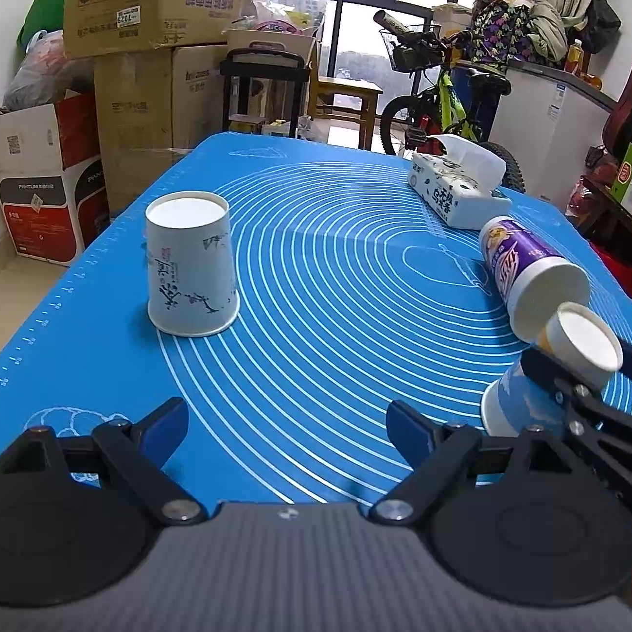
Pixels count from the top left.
If you rotated this photo by 180 degrees, would the bicycle be the lower of the two, compared with the white cup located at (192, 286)?
Answer:
yes
If the white cup shifted slightly right in the frame, would the horizontal distance between the white cup and the bicycle shrink?
Answer:
yes
Compared with the white cup, which side edge of the frame is the bicycle closer to, right or left?
Answer:
right
Compared with the bicycle, does the white cup need the focus ring turned more toward minimum focus?
Answer:
yes
